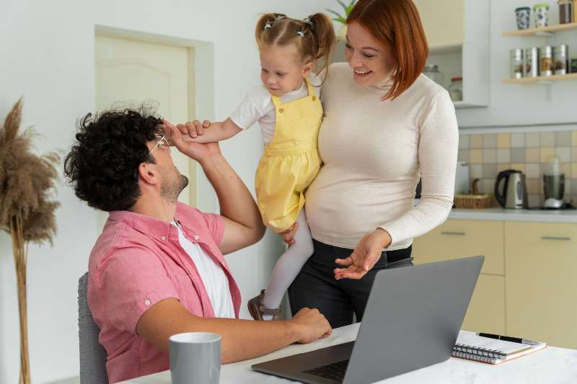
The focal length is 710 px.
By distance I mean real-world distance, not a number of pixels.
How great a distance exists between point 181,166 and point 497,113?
1850mm

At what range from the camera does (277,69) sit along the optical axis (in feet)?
6.36

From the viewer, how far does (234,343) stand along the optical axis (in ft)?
4.18

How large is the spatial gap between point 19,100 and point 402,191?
1.75 meters

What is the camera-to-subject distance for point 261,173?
201 cm

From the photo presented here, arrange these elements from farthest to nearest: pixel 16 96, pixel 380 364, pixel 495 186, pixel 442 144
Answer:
pixel 495 186
pixel 16 96
pixel 442 144
pixel 380 364

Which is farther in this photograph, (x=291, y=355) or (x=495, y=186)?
(x=495, y=186)

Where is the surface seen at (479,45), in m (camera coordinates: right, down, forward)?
(1.12, -0.86, 4.15)

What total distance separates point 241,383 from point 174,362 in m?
0.20

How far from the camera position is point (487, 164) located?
4.25m

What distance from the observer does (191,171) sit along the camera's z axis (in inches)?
158

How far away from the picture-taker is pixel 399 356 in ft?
3.87

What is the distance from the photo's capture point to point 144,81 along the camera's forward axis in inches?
146

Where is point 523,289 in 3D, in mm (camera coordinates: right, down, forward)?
(1183, 493, 3557)

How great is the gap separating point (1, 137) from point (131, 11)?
0.98 meters

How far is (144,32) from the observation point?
139 inches

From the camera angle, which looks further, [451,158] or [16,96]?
[16,96]

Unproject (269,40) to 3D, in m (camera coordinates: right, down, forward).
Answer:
(-0.05, -0.42, 1.96)

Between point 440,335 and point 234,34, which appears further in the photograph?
point 234,34

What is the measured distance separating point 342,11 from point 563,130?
1.62 metres

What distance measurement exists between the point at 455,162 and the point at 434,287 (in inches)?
24.9

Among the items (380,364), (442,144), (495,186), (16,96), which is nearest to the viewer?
(380,364)

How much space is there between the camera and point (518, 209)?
3904mm
